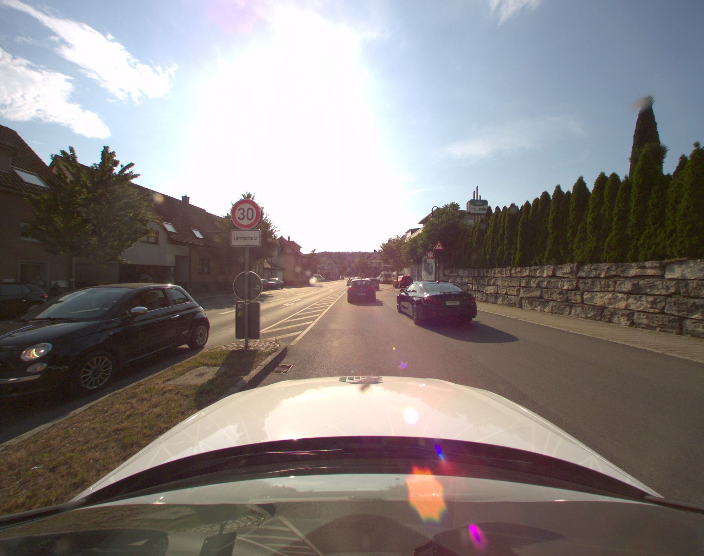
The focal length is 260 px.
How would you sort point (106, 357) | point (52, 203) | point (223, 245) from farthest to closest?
point (223, 245) → point (52, 203) → point (106, 357)

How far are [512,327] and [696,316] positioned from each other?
12.2 feet

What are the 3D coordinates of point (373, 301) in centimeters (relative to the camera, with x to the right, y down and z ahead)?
(98, 149, 1588)

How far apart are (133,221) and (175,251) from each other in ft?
31.8

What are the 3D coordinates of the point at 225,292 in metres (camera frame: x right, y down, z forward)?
(-15.10, 1.78, 30.18)

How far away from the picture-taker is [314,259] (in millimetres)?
58503

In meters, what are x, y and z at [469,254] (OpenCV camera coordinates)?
(7.48, -1.42, 17.57)

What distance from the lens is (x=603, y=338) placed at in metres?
6.01

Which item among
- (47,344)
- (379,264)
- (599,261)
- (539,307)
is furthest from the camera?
(379,264)

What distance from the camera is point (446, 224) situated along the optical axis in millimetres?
22494

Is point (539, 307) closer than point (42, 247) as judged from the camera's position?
Yes

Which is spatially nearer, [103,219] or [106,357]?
[106,357]

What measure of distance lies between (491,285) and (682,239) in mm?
7878

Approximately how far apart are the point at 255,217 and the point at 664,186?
11.0 m

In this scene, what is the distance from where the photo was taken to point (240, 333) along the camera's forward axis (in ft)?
24.9

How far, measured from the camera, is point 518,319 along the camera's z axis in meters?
8.89

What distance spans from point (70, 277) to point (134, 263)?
13.8ft

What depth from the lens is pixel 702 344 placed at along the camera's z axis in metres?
5.34

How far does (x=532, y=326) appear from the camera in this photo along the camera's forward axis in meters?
7.77

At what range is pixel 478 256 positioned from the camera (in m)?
16.5

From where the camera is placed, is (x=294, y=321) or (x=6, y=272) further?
(x=6, y=272)

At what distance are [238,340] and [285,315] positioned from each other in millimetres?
4538

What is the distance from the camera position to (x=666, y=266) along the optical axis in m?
6.98
